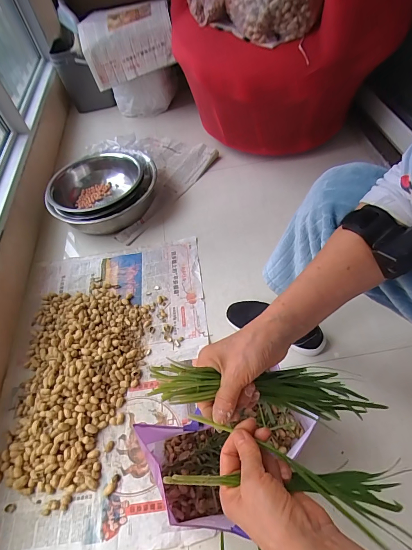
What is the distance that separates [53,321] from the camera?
90.0 cm

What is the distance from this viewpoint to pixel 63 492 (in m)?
0.657

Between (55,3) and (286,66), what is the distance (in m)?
1.149

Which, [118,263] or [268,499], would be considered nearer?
[268,499]

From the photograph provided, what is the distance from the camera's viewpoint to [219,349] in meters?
0.324

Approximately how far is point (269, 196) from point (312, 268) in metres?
0.859

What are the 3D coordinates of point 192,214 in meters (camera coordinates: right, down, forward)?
(-0.047, -0.213, 1.104)

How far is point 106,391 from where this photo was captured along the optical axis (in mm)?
754

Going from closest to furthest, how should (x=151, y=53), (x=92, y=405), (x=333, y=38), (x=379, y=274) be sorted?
(x=379, y=274) → (x=92, y=405) → (x=333, y=38) → (x=151, y=53)

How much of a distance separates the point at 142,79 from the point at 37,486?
1513 millimetres

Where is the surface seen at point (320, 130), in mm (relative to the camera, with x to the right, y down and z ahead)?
(411, -520, 1138)

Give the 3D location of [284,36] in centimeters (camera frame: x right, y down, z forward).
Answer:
(22.9, -69.6, 92.2)

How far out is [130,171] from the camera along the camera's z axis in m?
1.156

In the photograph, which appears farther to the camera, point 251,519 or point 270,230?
point 270,230

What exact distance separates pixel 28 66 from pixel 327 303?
6.227 feet

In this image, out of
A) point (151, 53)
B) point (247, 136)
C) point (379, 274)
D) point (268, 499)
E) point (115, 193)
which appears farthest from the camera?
point (151, 53)

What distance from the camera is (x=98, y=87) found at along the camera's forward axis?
1.421 m

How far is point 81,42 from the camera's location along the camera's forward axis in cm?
127.0

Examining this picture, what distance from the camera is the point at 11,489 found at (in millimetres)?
682

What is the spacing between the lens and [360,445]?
0.648m

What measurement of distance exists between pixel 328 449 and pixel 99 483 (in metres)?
0.480

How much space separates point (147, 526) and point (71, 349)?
41.8 cm

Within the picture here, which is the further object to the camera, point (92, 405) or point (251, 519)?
point (92, 405)
